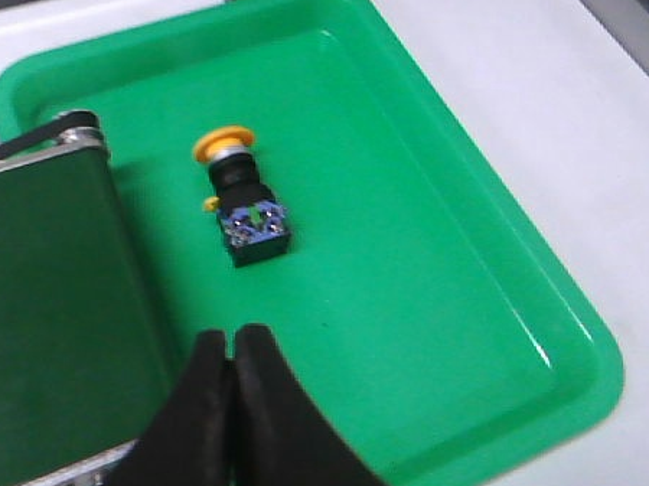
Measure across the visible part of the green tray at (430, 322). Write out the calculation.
True size: about 32.1 cm
Edge pixels: (152, 24), (486, 478)
Size in the image = sqrt((486 - 152)^2 + (478 - 24)^2) = 564 px
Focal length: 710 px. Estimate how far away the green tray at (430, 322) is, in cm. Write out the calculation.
Distance from the camera = focal length * true size / size in the image = 710 * 32.1 / 564 = 40.4 cm
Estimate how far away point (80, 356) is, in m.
0.305
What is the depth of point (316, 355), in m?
0.376
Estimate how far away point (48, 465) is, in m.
0.282
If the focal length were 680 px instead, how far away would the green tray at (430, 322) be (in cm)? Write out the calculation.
Distance from the camera = focal length * true size / size in the image = 680 * 32.1 / 564 = 38.7 cm
